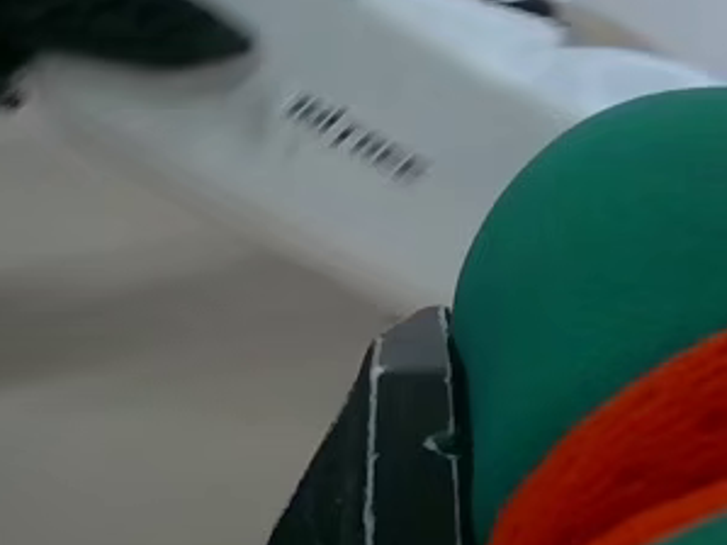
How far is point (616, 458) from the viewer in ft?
0.19

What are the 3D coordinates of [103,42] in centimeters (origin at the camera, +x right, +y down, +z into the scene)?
(-7.9, -7.0, 29.3)

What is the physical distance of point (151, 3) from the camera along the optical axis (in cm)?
29.2

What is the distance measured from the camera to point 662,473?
0.188 feet

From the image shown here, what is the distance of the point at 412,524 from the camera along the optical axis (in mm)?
66

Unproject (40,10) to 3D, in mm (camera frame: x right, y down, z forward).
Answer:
(-98, -79, 290)

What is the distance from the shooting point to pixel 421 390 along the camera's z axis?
0.08 meters

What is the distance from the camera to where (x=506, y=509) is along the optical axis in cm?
6.4

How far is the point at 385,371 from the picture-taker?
82 millimetres

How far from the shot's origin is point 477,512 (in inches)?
2.62

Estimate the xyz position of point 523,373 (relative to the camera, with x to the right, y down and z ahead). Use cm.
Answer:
(1.2, 0.7, 7.0)

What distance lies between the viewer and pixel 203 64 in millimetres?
304
